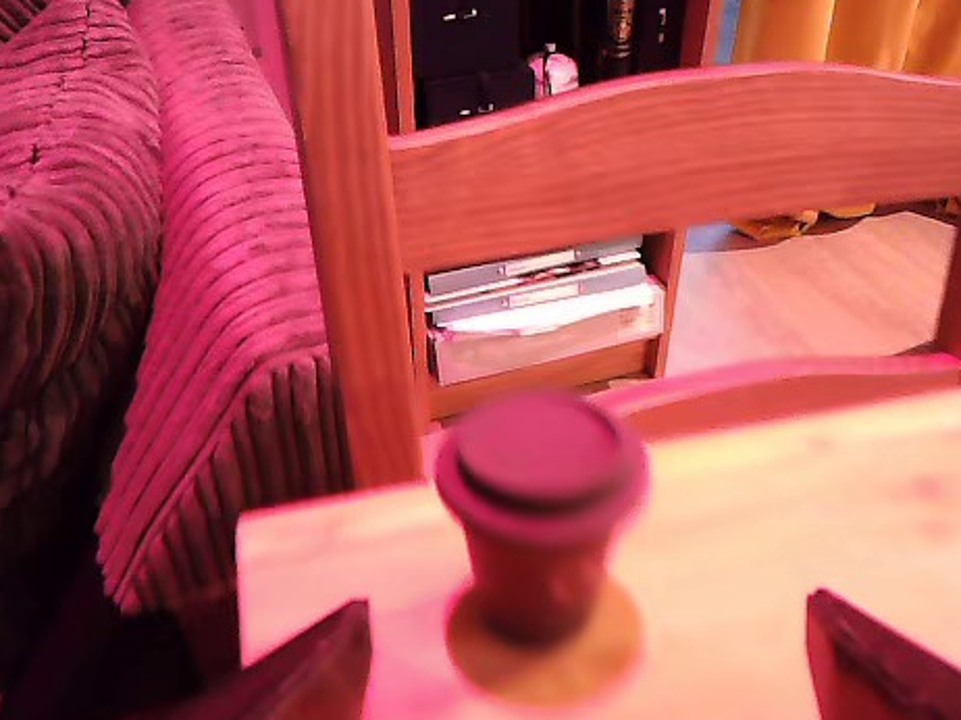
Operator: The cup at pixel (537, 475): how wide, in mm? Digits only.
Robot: 32
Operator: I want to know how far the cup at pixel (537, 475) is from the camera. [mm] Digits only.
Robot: 151
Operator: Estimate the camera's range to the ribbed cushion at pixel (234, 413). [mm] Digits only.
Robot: 491
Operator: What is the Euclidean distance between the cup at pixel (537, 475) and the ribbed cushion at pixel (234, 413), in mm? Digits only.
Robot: 376
